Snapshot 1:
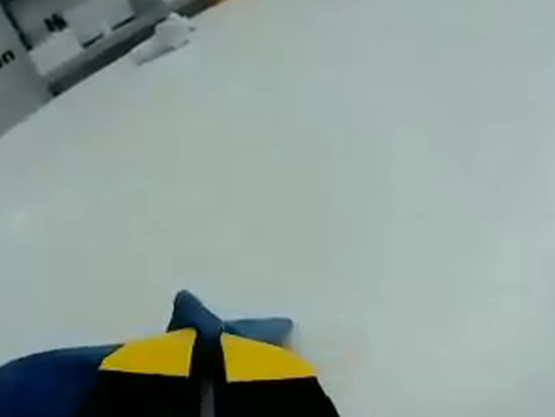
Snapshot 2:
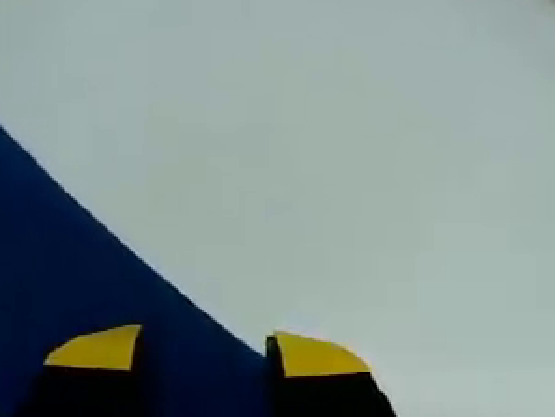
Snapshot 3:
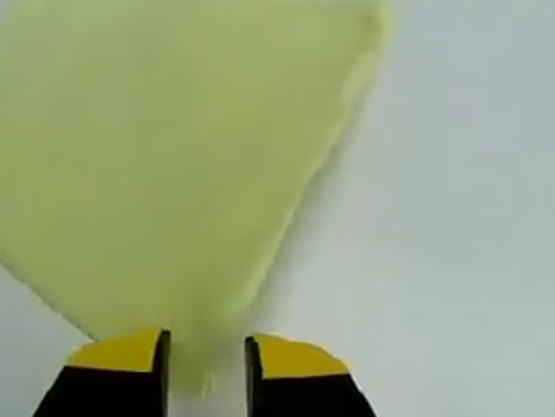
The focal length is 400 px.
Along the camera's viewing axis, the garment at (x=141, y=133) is 186 millimeters out.
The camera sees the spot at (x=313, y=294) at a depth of 138 millimeters.
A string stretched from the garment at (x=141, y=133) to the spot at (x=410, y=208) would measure 131 millimeters.
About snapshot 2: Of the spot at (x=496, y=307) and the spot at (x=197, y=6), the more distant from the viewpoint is the spot at (x=197, y=6).
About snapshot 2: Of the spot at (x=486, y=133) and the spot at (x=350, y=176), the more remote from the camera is the spot at (x=486, y=133).
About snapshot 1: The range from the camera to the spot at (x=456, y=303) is 164 millimeters.
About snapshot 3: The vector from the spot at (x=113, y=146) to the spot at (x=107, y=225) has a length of 46 millimeters.
